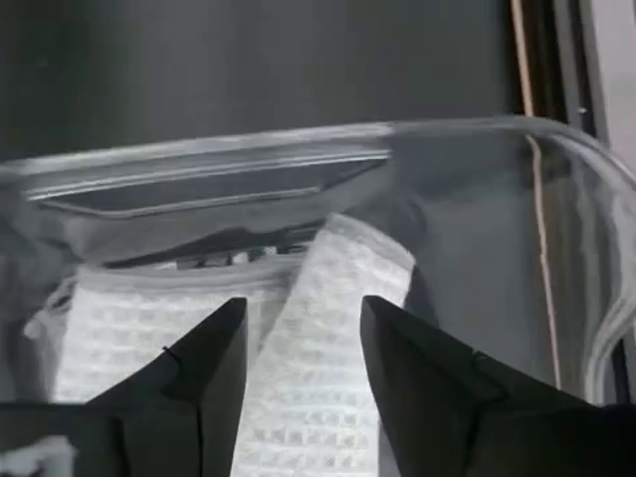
required lateral move for the folded white towel at (x=329, y=330): Right.
the folded white towel at (x=329, y=330) camera distance: 5 inches.
